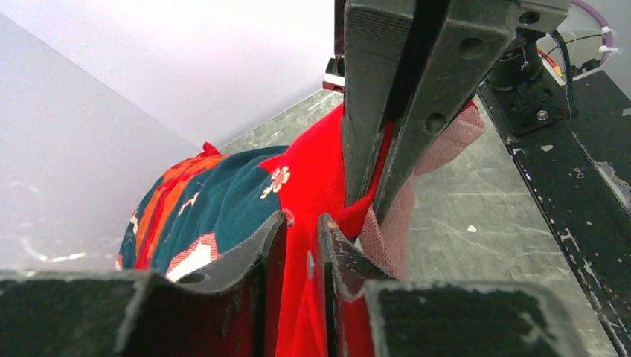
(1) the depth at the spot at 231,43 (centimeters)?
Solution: About 70.1 cm.
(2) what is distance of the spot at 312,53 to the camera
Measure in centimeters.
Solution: Depth: 72.3 cm.
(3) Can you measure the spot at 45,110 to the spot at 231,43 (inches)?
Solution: About 15.8 in.
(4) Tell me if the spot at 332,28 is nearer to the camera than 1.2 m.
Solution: Yes.
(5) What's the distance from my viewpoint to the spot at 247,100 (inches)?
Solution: I'd say 32.3 in.
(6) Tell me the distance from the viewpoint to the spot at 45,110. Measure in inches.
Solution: Approximately 25.3 in.
